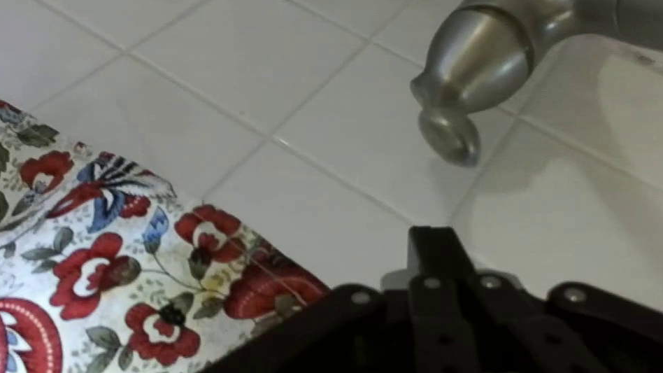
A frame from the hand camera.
- Is there a lever in view? Answer in JSON.
- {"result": true}
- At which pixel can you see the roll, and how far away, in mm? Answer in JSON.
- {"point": null, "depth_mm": null}
